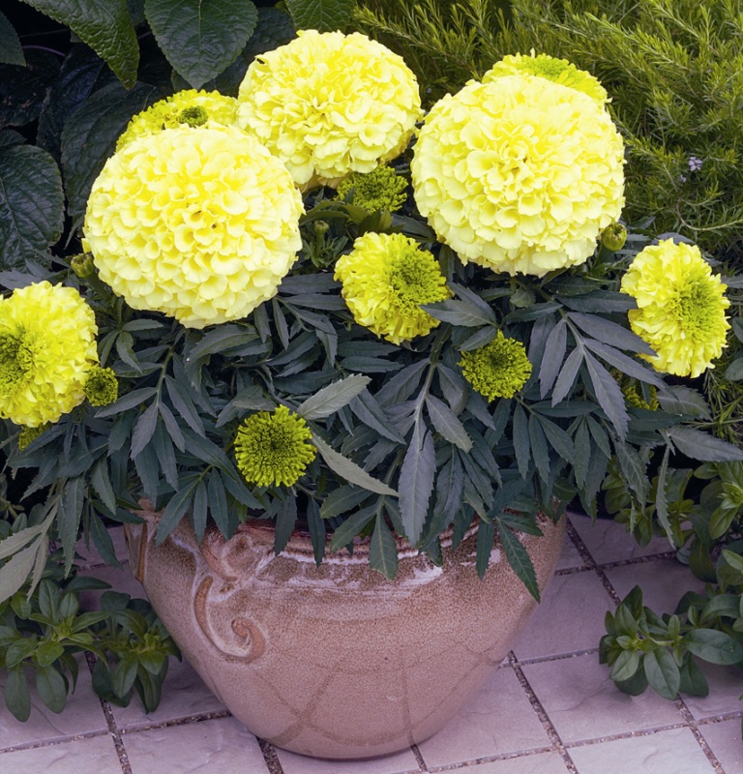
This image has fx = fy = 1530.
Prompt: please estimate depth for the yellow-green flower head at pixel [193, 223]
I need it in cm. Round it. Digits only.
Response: 71

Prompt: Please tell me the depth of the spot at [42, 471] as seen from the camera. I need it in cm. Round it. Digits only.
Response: 80

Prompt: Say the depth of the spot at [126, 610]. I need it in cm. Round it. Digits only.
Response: 96

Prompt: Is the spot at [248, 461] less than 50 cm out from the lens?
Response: no

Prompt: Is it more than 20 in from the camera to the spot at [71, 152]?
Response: yes

